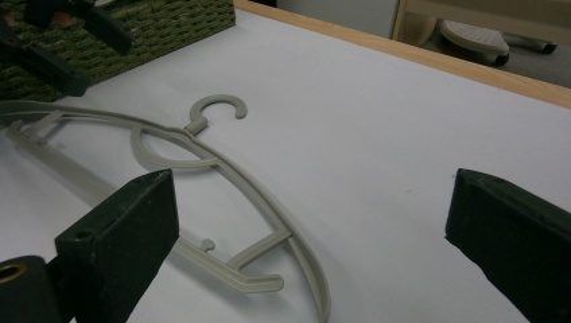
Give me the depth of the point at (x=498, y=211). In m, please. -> 0.078 metres
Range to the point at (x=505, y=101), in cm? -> 33.3 centimetres
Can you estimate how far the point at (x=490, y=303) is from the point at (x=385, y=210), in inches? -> 3.5 inches
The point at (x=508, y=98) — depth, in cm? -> 33.7 centimetres
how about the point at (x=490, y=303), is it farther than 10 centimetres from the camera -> Yes
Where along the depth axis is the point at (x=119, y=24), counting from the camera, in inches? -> 10.5 inches
